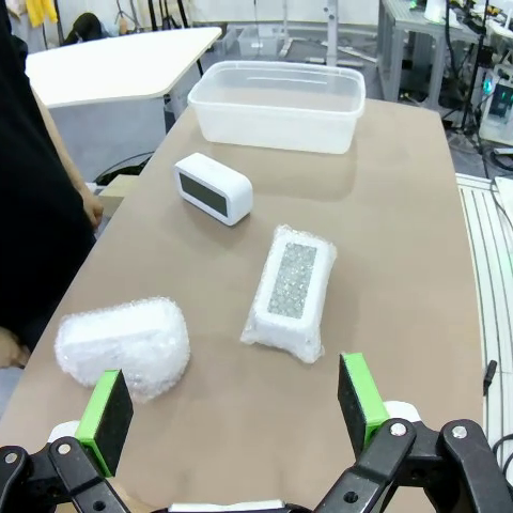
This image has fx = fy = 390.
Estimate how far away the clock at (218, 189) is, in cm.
62.3
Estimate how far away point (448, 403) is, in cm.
39.2
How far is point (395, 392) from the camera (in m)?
0.412
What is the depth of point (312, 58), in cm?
302.4
